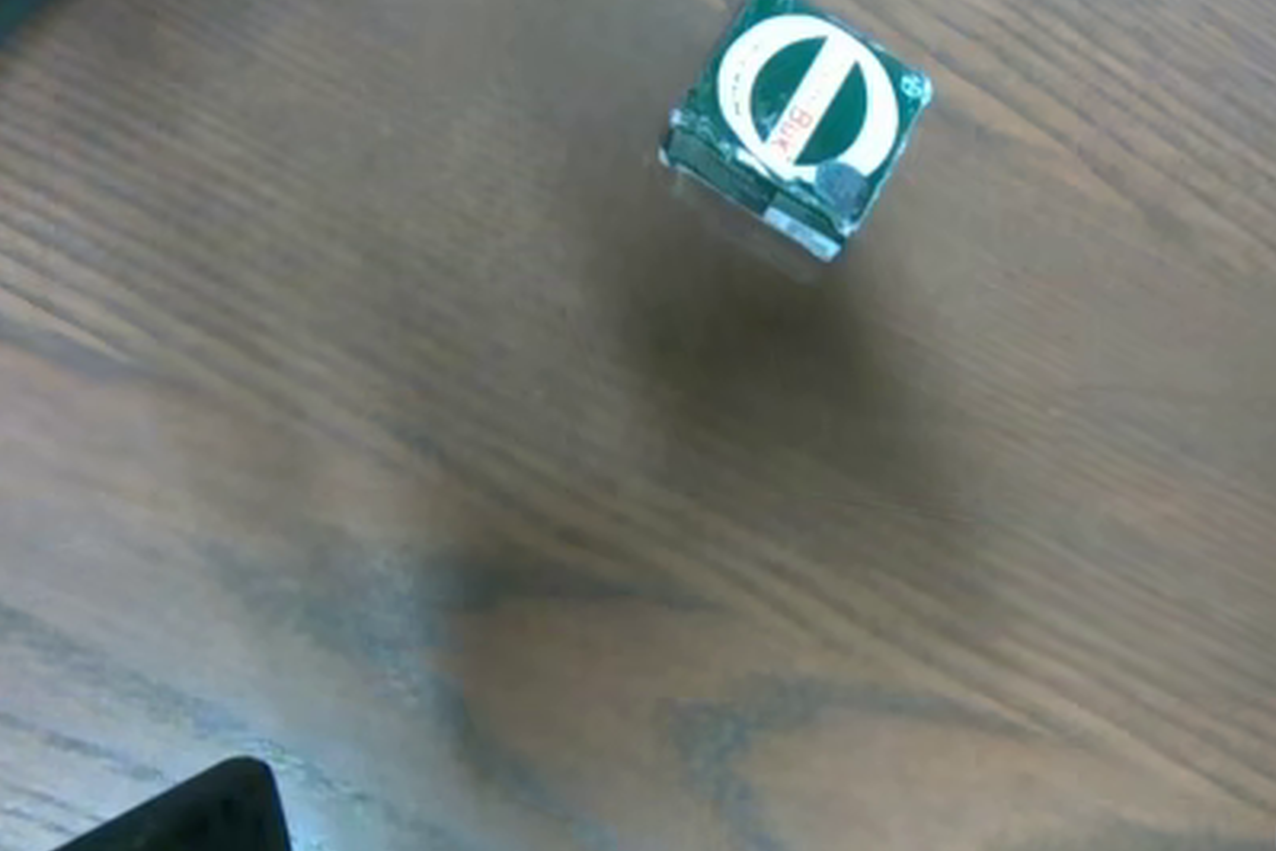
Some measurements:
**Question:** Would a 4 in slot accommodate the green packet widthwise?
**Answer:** Yes.

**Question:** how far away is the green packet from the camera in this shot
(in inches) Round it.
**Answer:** Around 12 in.

